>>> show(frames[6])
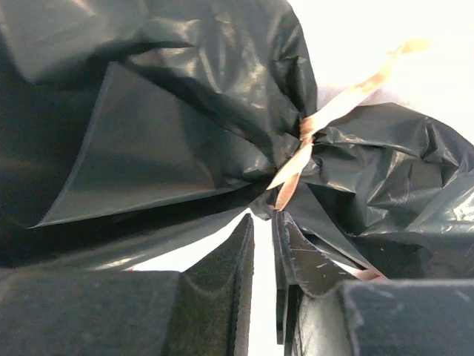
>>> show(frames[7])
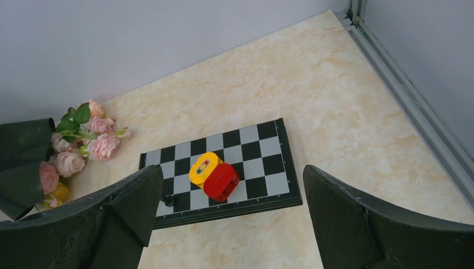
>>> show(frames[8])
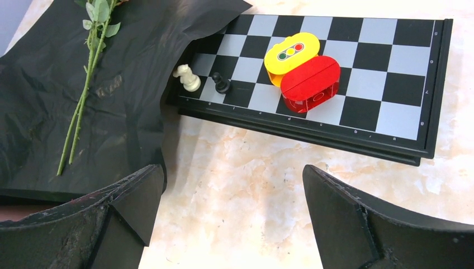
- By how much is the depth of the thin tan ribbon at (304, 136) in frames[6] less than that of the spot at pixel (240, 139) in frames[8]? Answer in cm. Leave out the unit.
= 15.6
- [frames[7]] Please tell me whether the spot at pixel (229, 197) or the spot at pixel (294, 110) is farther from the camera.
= spot at pixel (294, 110)
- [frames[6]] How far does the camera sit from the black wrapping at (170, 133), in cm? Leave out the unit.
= 13.1
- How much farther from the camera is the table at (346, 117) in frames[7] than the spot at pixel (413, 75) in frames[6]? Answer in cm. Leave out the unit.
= 23.6
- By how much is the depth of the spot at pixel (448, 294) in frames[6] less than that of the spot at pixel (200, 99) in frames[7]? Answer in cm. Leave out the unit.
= 57.1
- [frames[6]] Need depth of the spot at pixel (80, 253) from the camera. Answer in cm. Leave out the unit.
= 14.7
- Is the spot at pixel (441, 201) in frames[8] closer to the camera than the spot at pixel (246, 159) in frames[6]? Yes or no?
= no
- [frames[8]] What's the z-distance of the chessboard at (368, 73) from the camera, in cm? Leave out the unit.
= 26.6
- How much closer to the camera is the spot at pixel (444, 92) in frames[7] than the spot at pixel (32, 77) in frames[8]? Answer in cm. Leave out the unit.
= 10.6
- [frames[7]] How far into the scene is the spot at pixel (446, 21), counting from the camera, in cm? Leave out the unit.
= 36.1
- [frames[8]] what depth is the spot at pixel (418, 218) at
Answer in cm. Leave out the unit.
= 7.2
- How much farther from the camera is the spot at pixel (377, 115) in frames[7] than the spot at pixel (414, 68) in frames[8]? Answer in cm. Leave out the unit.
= 19.0
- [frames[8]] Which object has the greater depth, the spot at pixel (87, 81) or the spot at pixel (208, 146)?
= spot at pixel (87, 81)
